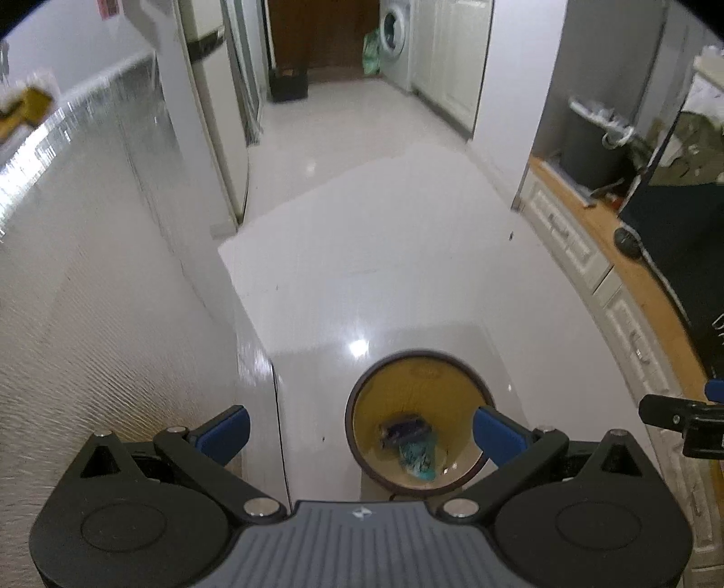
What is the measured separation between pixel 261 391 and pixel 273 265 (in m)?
0.537

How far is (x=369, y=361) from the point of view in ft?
2.805

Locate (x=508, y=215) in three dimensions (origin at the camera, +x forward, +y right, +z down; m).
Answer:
(1.173, 0.572, -0.445)

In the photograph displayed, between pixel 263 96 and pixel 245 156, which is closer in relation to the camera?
pixel 245 156

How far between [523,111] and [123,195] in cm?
125.9

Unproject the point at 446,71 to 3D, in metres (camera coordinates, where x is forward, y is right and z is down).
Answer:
(1.348, 0.445, -1.356)

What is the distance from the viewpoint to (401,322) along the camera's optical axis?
3.005 feet

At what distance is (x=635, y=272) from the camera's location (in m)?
0.703

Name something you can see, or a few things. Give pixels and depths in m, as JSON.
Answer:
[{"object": "trash bin", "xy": [418, 362], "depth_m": 0.593}]

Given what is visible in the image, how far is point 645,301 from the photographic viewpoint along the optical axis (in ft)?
2.179

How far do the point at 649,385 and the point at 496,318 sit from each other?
52.3 cm

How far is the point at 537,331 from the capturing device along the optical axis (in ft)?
2.947

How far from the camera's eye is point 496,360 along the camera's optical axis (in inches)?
33.50

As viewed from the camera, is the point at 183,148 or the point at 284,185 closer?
the point at 183,148

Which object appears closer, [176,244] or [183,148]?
[176,244]

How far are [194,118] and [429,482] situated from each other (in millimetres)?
1121

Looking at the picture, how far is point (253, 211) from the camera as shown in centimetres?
118.3

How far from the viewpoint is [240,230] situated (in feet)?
3.705
